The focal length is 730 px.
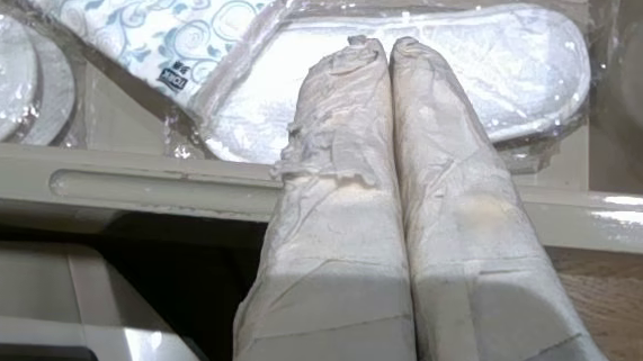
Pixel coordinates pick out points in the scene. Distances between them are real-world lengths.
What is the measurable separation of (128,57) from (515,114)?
257 mm

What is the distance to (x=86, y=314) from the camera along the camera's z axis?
636 mm

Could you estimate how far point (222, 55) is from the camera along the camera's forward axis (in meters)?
0.465

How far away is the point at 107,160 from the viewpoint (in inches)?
12.34

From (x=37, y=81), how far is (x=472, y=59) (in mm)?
289

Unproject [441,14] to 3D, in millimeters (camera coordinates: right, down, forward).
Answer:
(84, -117, 500)

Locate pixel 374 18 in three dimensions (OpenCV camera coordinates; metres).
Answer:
(0.037, -0.113, 0.498)

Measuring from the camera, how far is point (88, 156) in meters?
0.314

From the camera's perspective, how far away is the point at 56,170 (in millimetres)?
310

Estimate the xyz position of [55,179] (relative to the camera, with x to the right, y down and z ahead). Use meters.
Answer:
(-0.112, -0.001, 0.311)

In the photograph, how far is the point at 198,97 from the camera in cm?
46.3

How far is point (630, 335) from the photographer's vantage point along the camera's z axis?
874mm

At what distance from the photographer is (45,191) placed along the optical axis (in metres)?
0.308

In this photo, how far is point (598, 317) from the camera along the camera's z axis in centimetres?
87.9

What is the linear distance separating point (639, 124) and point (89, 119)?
0.367 metres

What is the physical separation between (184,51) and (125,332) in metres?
0.281
